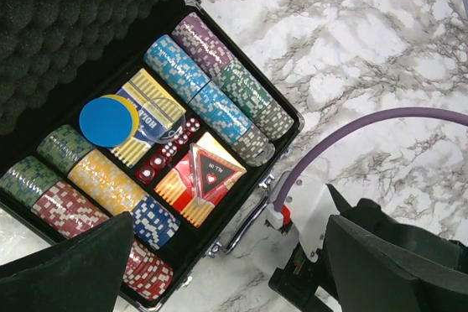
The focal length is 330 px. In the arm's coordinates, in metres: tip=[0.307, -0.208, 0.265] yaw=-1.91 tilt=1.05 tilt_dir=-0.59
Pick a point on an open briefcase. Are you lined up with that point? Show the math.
Open briefcase: at (31, 34)
Going straight down, the gripper lands at: (156, 223)
Error right in the image ≈ -0.103 m
Error up in the image ≈ 0.127 m
Image right, in the arm's axes = (cos(yaw), sin(yaw)) = (cos(-1.91), sin(-1.91)) = (-0.333, -0.943)
Image up, in the arm's axes = (-sin(yaw), cos(yaw)) = (0.943, -0.333)
Move = error right · image right + error up · image up = -0.103 · (-0.333, -0.943) + 0.127 · (0.943, -0.333) = (0.154, 0.055) m
New position = tip + move = (0.307, -0.208) + (0.154, 0.055) = (0.461, -0.153) m
Distance to move = √(0.154² + 0.055²) = 0.164 m
Lined up (within 0.02 m)? 0.164 ≥ 0.02, so no
